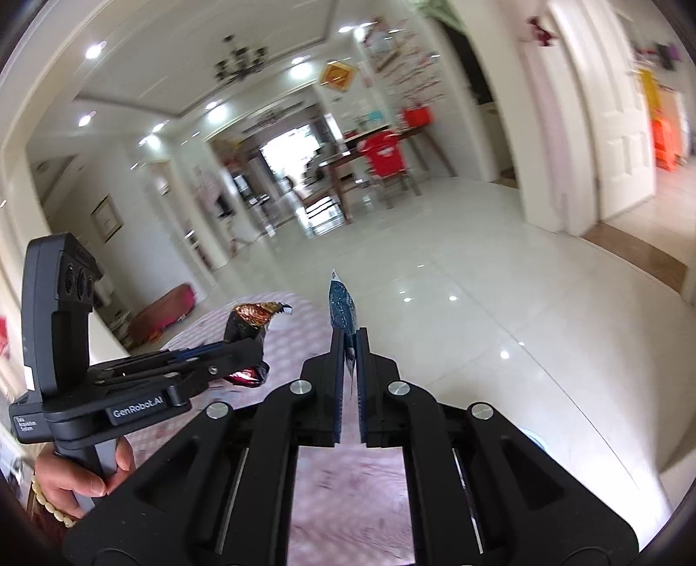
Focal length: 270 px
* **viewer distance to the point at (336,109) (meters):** 3.7
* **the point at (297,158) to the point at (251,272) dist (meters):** 2.7
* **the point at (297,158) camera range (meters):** 4.7
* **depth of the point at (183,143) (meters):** 3.4
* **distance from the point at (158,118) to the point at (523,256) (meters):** 4.1
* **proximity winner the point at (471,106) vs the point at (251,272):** point at (471,106)
